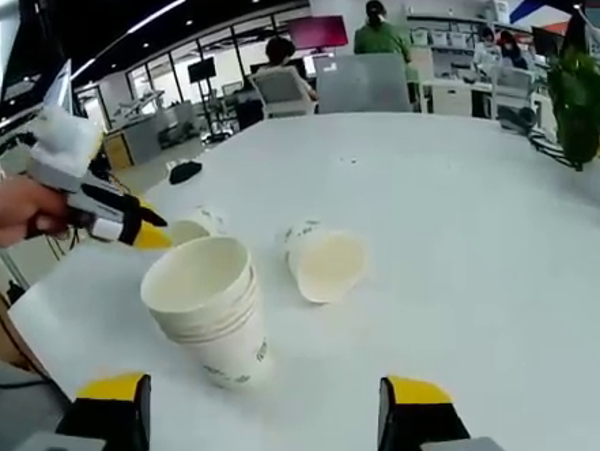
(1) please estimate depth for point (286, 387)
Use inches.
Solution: 8.0 inches
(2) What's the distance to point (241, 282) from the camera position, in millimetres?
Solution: 156 millimetres
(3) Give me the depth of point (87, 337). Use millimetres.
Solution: 263 millimetres
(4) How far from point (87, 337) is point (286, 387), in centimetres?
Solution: 25.8 centimetres
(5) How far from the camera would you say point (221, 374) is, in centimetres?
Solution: 18.7 centimetres
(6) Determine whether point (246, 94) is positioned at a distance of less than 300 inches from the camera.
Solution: yes
